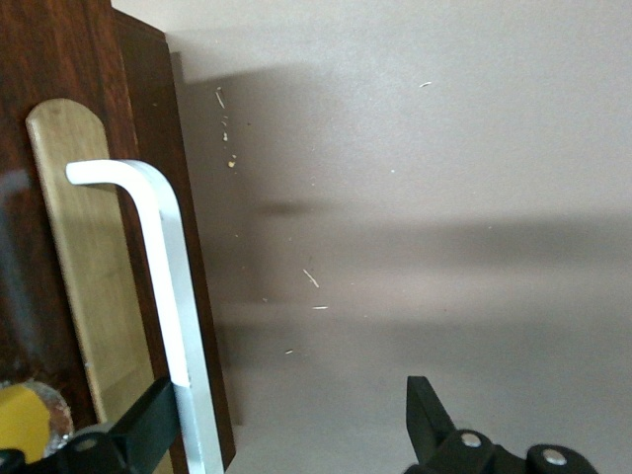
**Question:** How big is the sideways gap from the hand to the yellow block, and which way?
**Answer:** left: 0.087 metres

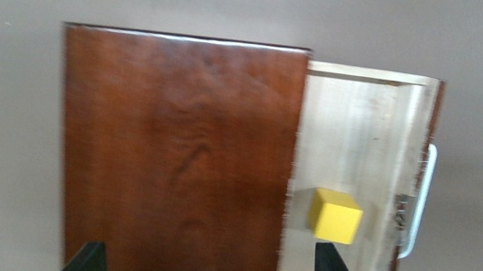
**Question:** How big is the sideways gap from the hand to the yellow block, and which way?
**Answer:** right: 0.134 metres

